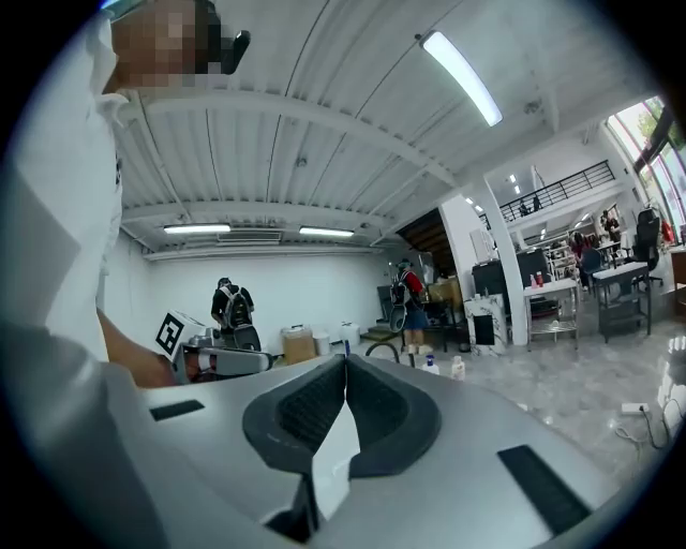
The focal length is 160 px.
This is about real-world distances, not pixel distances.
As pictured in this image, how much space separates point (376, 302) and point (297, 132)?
455.5 cm

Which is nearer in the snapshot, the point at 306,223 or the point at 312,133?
the point at 312,133

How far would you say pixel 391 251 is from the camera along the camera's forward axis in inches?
215.45

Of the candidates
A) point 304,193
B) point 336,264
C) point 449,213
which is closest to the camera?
point 304,193

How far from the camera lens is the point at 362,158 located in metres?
1.88

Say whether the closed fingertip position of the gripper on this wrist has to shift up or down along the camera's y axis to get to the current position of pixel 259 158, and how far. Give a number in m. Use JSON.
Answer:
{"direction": "up", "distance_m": 1.467}

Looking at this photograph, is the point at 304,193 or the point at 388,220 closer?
the point at 304,193

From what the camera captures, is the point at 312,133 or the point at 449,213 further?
the point at 449,213

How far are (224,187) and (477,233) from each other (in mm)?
4996

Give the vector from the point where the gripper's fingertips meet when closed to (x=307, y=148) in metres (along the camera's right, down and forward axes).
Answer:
(-0.454, -1.556, 1.500)

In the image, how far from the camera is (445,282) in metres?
2.80

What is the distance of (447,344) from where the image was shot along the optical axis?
2563 mm

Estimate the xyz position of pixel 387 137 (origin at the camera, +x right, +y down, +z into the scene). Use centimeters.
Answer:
(47.8, -158.3, 150.6)

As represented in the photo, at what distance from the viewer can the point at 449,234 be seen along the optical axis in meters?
2.74

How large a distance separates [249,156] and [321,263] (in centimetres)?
315.9

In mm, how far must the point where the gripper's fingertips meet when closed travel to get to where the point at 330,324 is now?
4254

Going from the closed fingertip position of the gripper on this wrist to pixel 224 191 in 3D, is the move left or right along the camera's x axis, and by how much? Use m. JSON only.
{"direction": "left", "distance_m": 1.790}

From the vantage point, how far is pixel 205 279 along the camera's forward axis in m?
3.01

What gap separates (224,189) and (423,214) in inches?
156.72

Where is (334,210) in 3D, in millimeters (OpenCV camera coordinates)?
(-214, -1252, 3012)

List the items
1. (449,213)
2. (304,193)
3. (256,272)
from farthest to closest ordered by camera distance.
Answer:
1. (256,272)
2. (449,213)
3. (304,193)

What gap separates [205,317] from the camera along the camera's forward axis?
283.9cm

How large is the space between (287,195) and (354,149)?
1284mm

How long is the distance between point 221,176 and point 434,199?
348.6 cm

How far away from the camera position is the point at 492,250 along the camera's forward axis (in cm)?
340.5

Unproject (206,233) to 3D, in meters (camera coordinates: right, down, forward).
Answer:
(-2.926, -0.879, 2.720)

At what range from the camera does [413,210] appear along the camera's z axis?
3.12 meters
